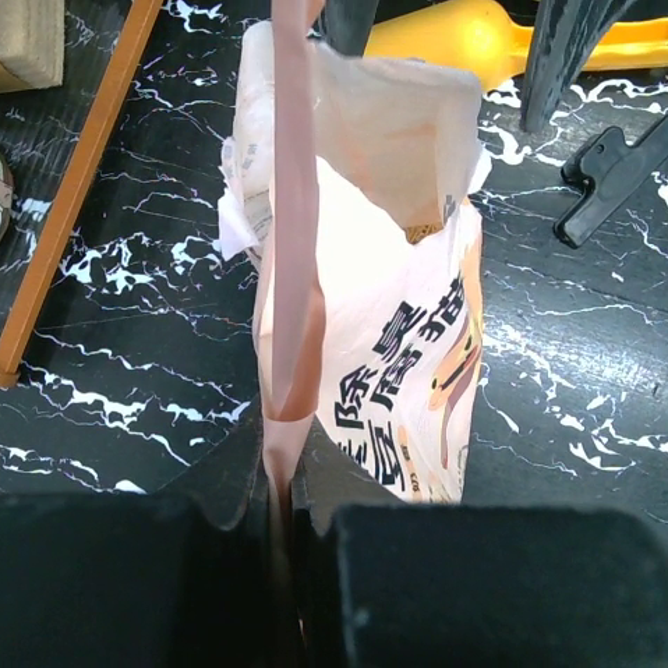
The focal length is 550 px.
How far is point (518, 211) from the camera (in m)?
0.369
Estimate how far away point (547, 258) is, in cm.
36.3
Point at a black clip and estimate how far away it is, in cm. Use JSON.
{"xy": [607, 169], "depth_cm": 34.5}
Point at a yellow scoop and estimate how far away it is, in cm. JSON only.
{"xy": [470, 34], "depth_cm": 34.3}
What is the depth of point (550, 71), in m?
0.143
